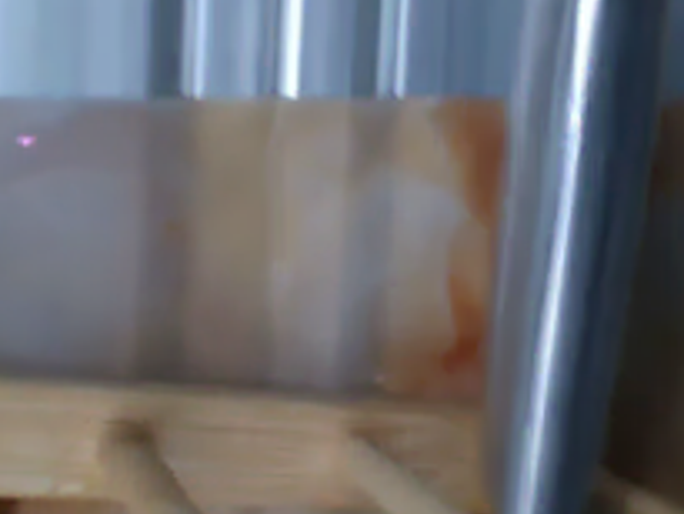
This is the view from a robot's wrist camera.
What is the depth value of the spot at (x=181, y=228)? Report lengths in centimeters.
Answer:
29.6
Need depth of the spot at (x=68, y=265) from the camera. Report lengths in centimeters.
Answer:
29.1
How far is the spot at (x=318, y=115) from the spot at (x=108, y=442)? Report lengths in centimeters.
Answer:
7.7
